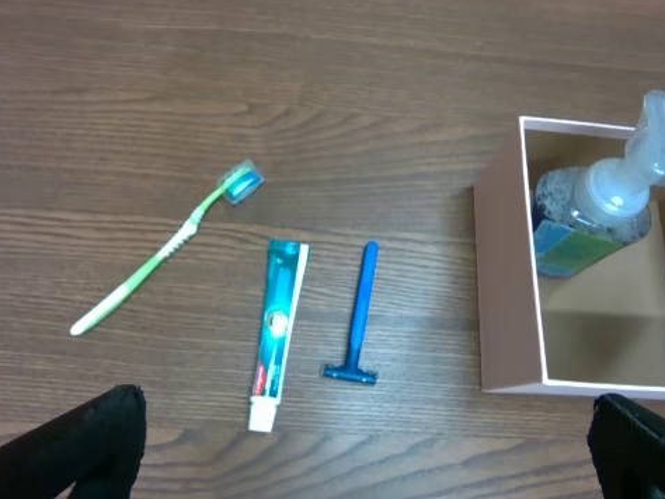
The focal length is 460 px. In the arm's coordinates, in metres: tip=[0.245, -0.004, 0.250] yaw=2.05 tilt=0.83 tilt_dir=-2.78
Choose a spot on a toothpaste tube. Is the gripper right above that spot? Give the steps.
Toothpaste tube: pixel (289, 253)
Spot straight below the gripper: (323, 419)
Gap right in the picture ≈ -0.032 m
Gap up in the picture ≈ 0.126 m
Picture right, in the arm's axes = (cos(yaw), sin(yaw)) = (cos(2.05), sin(2.05)) = (-0.461, 0.887)
Picture up, in the arm's axes = (-sin(yaw), cos(yaw)) = (-0.887, -0.461)
Move = gap right · picture right + gap up · picture up = -0.032 · (-0.461, 0.887) + 0.126 · (-0.887, -0.461) = (-0.097, -0.086) m
New position = tip + move = (0.245, -0.004) + (-0.097, -0.086) = (0.148, -0.090) m
Length of the move = √((-0.097)² + (-0.086)²) = 0.130 m
Lined up (within 0.02 m)? 0.130 ≥ 0.02, so no
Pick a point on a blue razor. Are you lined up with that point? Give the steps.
Blue razor: pixel (348, 372)
Spot straight below the gripper: (323, 419)
Gap right in the picture ≈ 0.017 m
Gap up in the picture ≈ 0.033 m
Picture right, in the arm's axes = (cos(yaw), sin(yaw)) = (cos(2.05), sin(2.05)) = (-0.461, 0.887)
Picture up, in the arm's axes = (-sin(yaw), cos(yaw)) = (-0.887, -0.461)
Move = gap right · picture right + gap up · picture up = 0.017 · (-0.461, 0.887) + 0.033 · (-0.887, -0.461) = (-0.037, 0.000) m
New position = tip + move = (0.245, -0.004) + (-0.037, 0.000) = (0.208, -0.004) m
Length of the move = √((-0.037)² + 0.000²) = 0.037 m
Lined up (within 0.02 m)? 0.037 ≥ 0.02, so no
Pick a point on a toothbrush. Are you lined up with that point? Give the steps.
Toothbrush: pixel (243, 178)
Spot straight below the gripper: (323, 419)
Gap right in the picture ≈ -0.076 m
Gap up in the picture ≈ 0.188 m
Picture right, in the arm's axes = (cos(yaw), sin(yaw)) = (cos(2.05), sin(2.05)) = (-0.461, 0.887)
Picture up, in the arm's axes = (-sin(yaw), cos(yaw)) = (-0.887, -0.461)
Move = gap right · picture right + gap up · picture up = -0.076 · (-0.461, 0.887) + 0.188 · (-0.887, -0.461) = (-0.132, -0.154) m
New position = tip + move = (0.245, -0.004) + (-0.132, -0.154) = (0.113, -0.158) m
Length of the move = √((-0.132)² + (-0.154)²) = 0.203 m
Lined up (within 0.02 m)? 0.203 ≥ 0.02, so no
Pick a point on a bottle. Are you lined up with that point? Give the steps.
Bottle: pixel (591, 199)
Spot straight below the gripper: (323, 419)
Gap right in the picture ≈ 0.162 m
Gap up in the picture ≈ 0.132 m
Picture right, in the arm's axes = (cos(yaw), sin(yaw)) = (cos(2.05), sin(2.05)) = (-0.461, 0.887)
Picture up, in the arm's axes = (-sin(yaw), cos(yaw)) = (-0.887, -0.461)
Move = gap right · picture right + gap up · picture up = 0.162 · (-0.461, 0.887) + 0.132 · (-0.887, -0.461) = (-0.192, 0.083) m
New position = tip + move = (0.245, -0.004) + (-0.192, 0.083) = (0.053, 0.079) m
Length of the move = √((-0.192)² + 0.083²) = 0.209 m
Lined up (within 0.02 m)? 0.209 ≥ 0.02, so no
